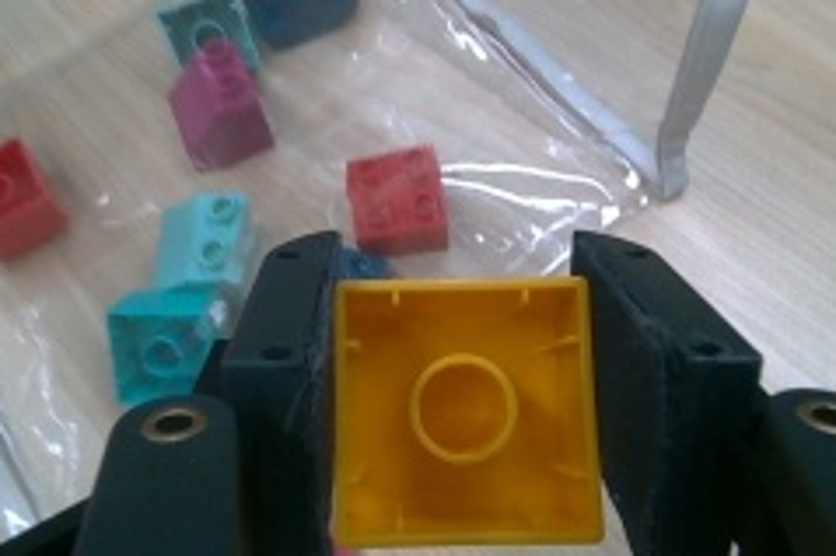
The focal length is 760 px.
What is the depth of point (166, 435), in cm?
6.9
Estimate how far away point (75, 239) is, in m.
0.280
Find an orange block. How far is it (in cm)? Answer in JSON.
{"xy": [466, 421], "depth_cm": 9.3}
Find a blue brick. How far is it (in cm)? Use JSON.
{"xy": [302, 1], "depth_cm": 29.3}
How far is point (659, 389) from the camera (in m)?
0.075
